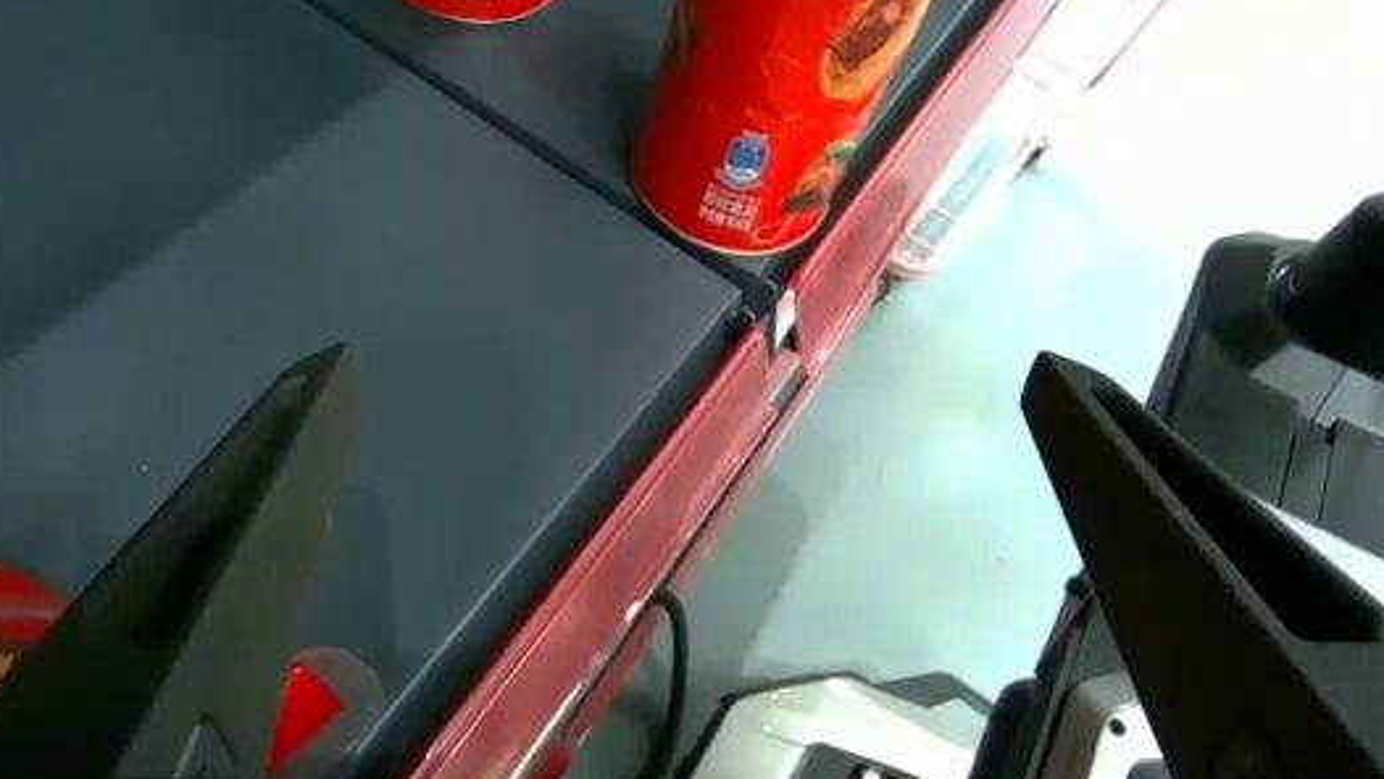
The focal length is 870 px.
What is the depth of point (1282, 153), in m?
1.921
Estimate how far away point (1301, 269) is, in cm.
49.2
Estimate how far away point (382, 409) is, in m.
0.230
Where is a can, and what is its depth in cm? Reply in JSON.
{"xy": [801, 6], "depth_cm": 21.0}
